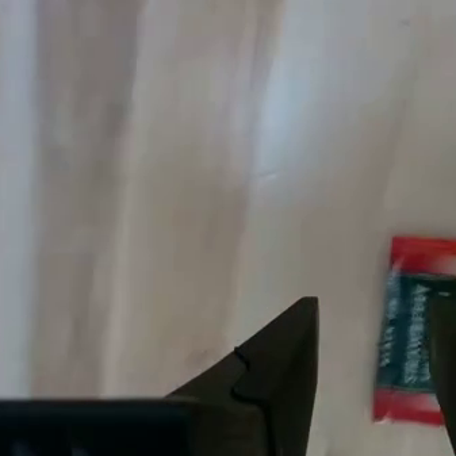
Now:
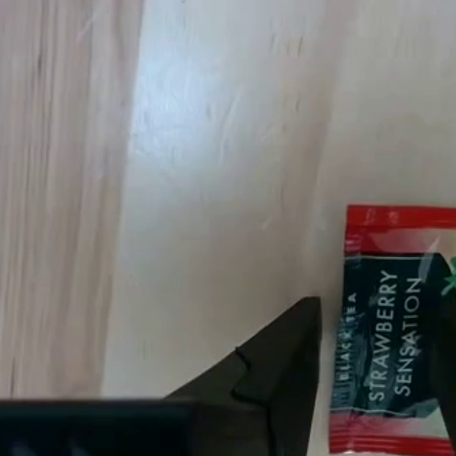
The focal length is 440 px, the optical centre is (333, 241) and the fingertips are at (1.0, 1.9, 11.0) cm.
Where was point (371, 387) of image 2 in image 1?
[406, 371]
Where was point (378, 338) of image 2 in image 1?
[412, 336]
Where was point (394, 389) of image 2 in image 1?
[424, 374]
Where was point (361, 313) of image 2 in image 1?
[399, 318]
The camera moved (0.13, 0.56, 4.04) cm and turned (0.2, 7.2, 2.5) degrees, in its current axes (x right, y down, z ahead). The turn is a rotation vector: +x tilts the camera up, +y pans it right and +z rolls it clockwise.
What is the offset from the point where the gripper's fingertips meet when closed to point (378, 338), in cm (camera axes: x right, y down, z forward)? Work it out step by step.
Match in image 1: (412, 336)
Lens distortion: too large to triangulate
Estimated depth ≈ 10.4 cm
Right of the camera = (x - centre x) * depth / focal length = (378 - 333) * 10.4 / 440 = 1.1 cm
Down from the camera = (y - centre y) * depth / focal length = (338 - 241) * 10.4 / 440 = 2.3 cm
Offset = (right, down, depth) - fingertips = (1.1, 2.3, 10.4) - (1.0, 1.9, 11.0) = (0.1, 0.4, -0.6) cm
Would the fingertips close on that exact spot? yes
